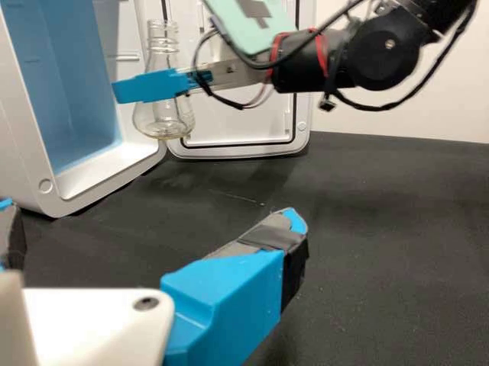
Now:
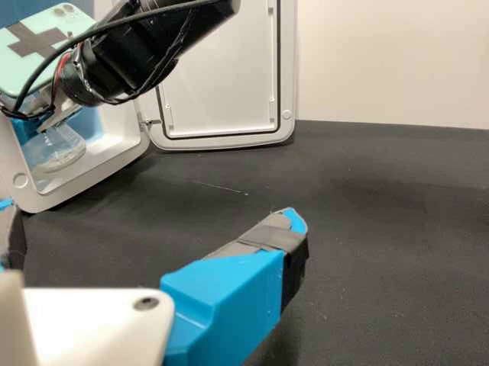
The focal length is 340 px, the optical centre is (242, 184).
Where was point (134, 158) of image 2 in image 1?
[151, 165]
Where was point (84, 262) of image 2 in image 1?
[106, 267]
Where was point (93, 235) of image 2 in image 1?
[114, 241]
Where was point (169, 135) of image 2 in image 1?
[186, 144]
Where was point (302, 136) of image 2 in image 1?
[316, 147]
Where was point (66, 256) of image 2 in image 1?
[88, 261]
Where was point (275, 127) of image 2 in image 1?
[290, 138]
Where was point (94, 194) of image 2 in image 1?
[113, 201]
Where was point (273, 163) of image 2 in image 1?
[287, 174]
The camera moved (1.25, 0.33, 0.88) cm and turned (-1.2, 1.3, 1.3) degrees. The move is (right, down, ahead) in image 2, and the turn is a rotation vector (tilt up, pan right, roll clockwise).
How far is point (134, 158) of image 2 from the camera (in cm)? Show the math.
Same point in image 1: (151, 165)
Lens distortion: small
Without the rotation = (151, 165) rotated by (1.2, -1.3, -1.3) degrees = (142, 160)
Shift in x = 142 − 134 = 8 px, too small to triangulate
Estimated depth ≈ 59.4 cm
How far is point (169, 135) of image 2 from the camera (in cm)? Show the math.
Same point in image 1: (186, 144)
Lens distortion: small
Without the rotation = (186, 144) rotated by (1.2, -1.3, -1.3) degrees = (177, 138)
Shift in x = 177 − 169 = 8 px, too small to triangulate
Estimated depth ≈ 61.7 cm
